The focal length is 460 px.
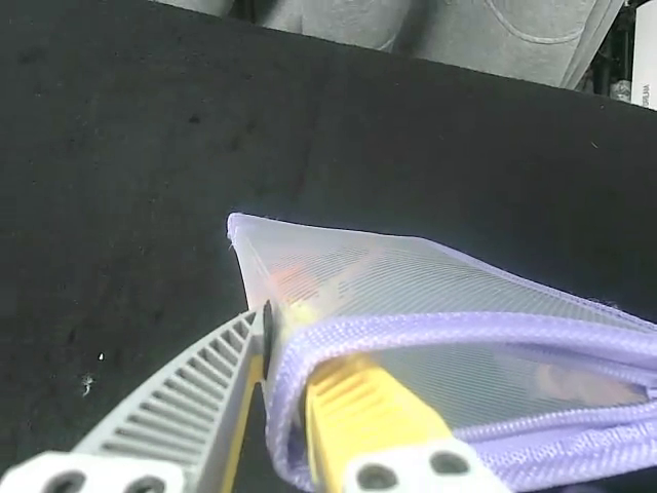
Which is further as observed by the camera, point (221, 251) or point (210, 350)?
point (221, 251)

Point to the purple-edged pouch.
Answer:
[442,289]

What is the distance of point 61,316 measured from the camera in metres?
0.312

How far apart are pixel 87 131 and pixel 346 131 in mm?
198

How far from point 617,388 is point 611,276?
0.218 m

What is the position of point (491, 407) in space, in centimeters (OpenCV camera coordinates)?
(5.1, 5.0, 14.7)

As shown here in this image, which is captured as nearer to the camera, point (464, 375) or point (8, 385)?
point (464, 375)

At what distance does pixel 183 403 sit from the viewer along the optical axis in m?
0.090

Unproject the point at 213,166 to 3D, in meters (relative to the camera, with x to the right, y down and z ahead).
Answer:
(-0.086, -0.060, 0.348)

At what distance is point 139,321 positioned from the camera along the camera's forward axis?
311 millimetres

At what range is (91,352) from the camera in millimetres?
305

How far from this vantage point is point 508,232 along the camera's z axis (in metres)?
0.333

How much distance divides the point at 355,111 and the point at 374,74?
37 mm

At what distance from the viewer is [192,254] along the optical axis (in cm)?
32.7

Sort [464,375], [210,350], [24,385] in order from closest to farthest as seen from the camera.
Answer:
[210,350]
[464,375]
[24,385]

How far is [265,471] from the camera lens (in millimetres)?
284

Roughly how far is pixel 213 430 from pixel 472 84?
355 millimetres

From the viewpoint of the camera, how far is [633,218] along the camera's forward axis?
0.336 m
